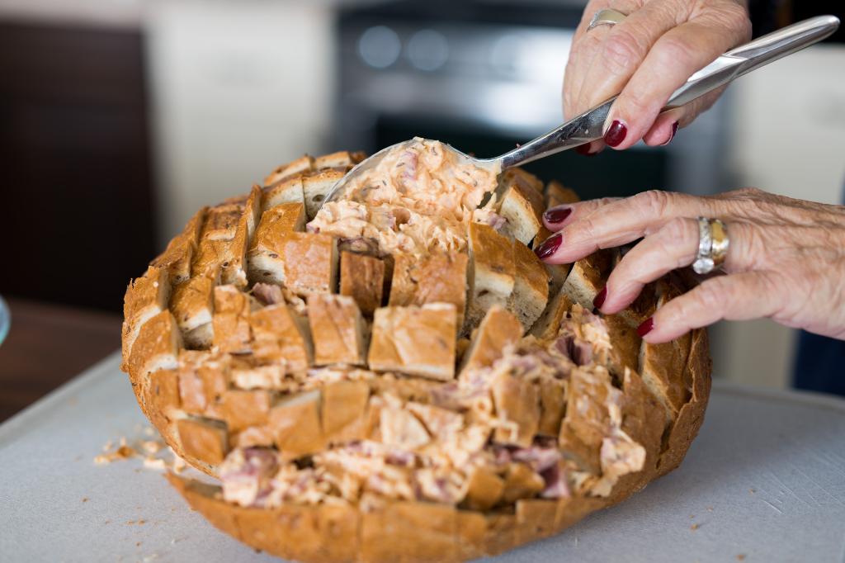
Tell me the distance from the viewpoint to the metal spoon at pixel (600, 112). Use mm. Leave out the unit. 540
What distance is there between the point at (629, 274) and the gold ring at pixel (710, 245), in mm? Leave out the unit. 33
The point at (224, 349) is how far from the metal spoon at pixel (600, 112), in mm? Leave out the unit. 179
